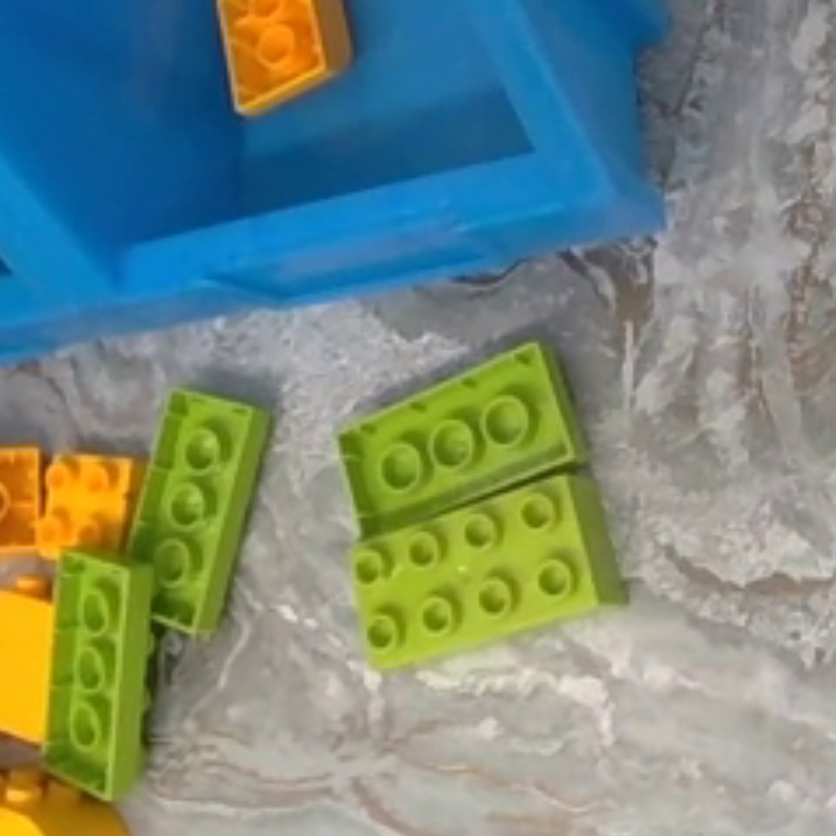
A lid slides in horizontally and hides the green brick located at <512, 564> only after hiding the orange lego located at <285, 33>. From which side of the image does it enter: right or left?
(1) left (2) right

(1)

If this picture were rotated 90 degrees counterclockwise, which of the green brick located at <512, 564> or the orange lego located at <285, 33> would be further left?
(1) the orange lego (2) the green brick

(1)

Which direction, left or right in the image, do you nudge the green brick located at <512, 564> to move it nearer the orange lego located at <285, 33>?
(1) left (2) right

(1)

